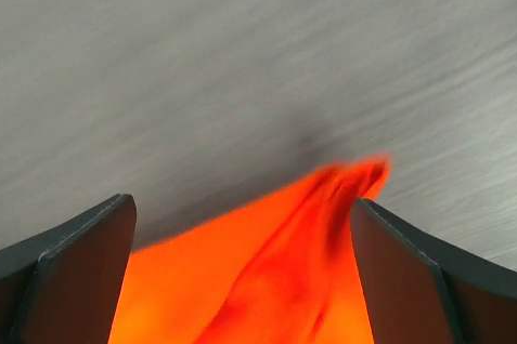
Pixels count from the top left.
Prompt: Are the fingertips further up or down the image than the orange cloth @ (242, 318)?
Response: Up.

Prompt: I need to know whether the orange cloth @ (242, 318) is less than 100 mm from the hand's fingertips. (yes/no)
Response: No.

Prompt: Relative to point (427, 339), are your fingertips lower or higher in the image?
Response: Higher.

